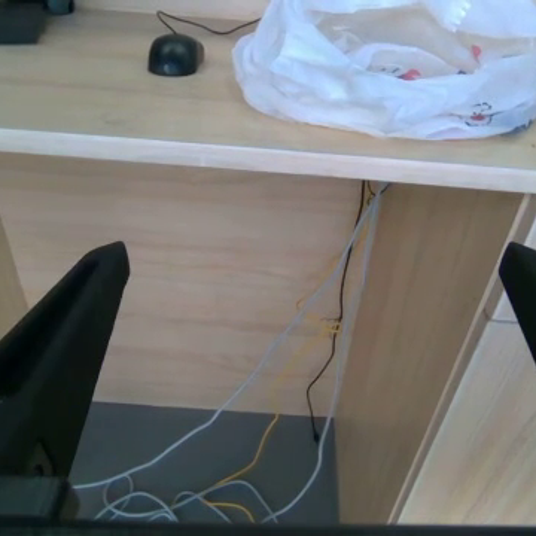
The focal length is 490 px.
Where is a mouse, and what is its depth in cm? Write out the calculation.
Location: (174, 60)
Edges: (149, 52), (202, 57)
Size in pixels = √((202 - 149)² + (57 - 52)²) = 53 px
Actual size ≈ 5.7 cm
Distance = focal length · actual size / size in pixels = 490 · 5.7 / 53 = 52.7 cm
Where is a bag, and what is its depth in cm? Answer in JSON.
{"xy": [334, 79], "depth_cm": 35.3}
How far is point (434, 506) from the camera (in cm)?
69.0
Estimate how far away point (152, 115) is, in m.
0.416
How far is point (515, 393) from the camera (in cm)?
54.6
